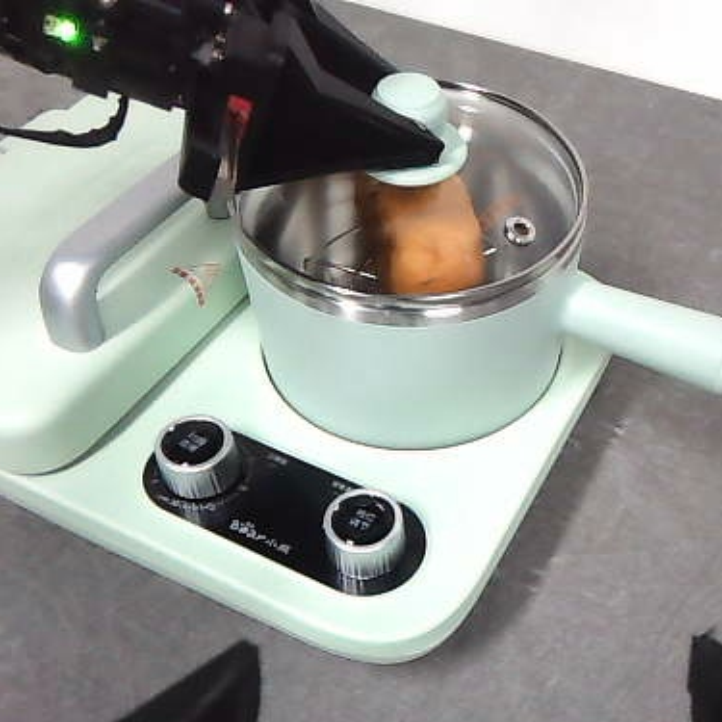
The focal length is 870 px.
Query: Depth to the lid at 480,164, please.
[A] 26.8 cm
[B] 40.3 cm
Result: [B] 40.3 cm
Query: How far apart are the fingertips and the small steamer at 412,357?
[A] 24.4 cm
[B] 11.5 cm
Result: [A] 24.4 cm
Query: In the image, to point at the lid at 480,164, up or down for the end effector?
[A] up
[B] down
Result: [A] up
